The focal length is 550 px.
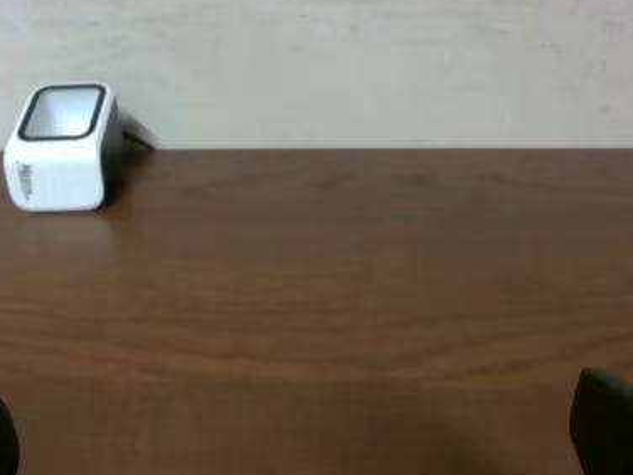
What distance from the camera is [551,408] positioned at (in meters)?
0.309

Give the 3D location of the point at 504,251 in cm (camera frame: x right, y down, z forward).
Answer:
(14.7, 1.1, 44.2)

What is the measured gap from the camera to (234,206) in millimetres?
498

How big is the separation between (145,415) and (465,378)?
184 mm

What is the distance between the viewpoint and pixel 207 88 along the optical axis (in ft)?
1.876

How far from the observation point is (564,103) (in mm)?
575

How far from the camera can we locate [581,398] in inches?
3.67

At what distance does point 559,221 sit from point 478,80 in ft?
0.563

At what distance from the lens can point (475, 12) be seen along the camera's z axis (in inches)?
20.88

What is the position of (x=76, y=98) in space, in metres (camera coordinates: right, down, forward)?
(-0.231, -0.134, 0.510)

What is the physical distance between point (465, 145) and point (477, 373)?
0.331 metres

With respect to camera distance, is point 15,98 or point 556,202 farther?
point 15,98

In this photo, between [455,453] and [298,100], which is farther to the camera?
[298,100]

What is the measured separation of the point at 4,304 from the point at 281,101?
1.103 ft

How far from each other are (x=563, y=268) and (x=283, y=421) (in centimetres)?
25.1

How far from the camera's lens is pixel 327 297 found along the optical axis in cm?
38.9

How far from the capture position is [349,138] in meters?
0.599

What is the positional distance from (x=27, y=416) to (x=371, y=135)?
0.431 meters

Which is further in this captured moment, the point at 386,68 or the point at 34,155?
the point at 386,68

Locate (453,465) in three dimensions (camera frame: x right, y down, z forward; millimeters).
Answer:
(68, 113, 276)

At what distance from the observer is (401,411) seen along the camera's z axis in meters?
0.304

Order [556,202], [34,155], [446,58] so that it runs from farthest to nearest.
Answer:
1. [446,58]
2. [556,202]
3. [34,155]

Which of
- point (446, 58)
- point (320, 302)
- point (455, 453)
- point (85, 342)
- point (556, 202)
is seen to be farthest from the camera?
point (446, 58)
